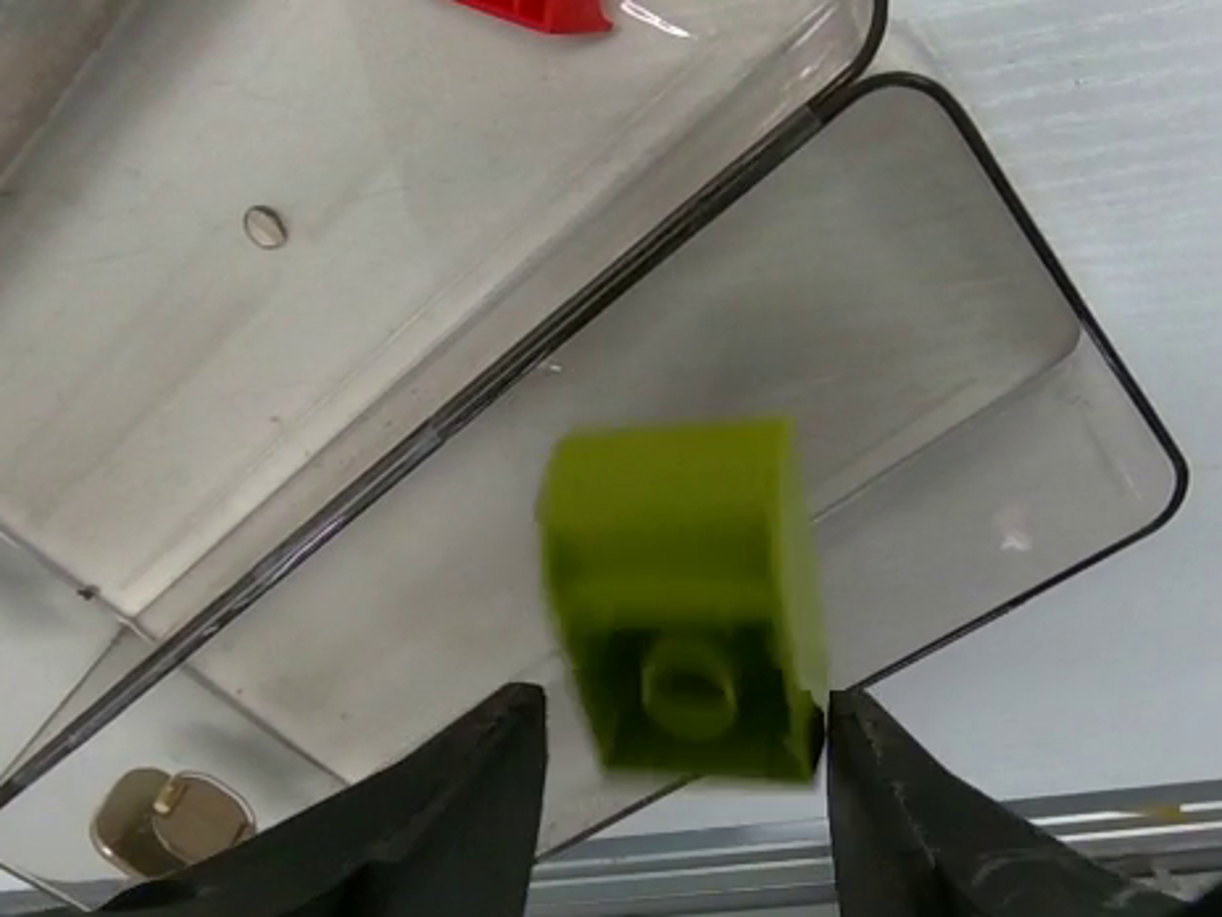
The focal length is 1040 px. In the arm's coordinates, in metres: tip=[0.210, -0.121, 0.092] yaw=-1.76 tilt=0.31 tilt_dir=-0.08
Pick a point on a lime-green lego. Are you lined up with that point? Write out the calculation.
Lime-green lego: at (678, 559)
Spot straight below the gripper: (682, 711)
Gap right in the picture ~ 0.000 m
Gap up in the picture ~ 0.023 m
Picture right, in the arm's axes = (cos(yaw), sin(yaw)) = (cos(-1.76), sin(-1.76)) = (-0.188, -0.982)
Picture up, in the arm's axes = (-sin(yaw), cos(yaw)) = (0.982, -0.188)
Move = gap right * picture right + gap up * picture up = 0.000 * (-0.188, -0.982) + 0.023 * (0.982, -0.188) = (0.023, -0.004) m
New position = tip + move = (0.210, -0.121) + (0.023, -0.004) = (0.233, -0.125) m
Distance to move = sqrt(0.023**2 + (-0.004)**2) = 0.023 m
Lined up (within 0.02 m)? 0.023 >= 0.02, so no
